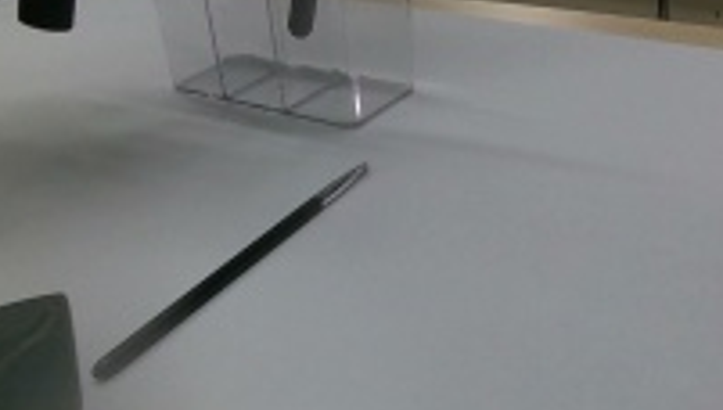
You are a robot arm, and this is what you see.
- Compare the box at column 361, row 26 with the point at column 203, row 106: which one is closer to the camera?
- the box at column 361, row 26
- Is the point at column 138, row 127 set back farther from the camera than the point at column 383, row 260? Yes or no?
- yes
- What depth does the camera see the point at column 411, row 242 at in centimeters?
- 28.8 centimetres
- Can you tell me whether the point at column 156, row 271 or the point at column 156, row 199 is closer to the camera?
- the point at column 156, row 271
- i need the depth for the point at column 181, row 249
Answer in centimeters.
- 29.7 centimetres
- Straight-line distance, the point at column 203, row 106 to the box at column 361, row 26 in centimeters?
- 10.6 centimetres
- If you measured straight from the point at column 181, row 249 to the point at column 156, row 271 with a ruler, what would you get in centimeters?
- 1.5 centimetres
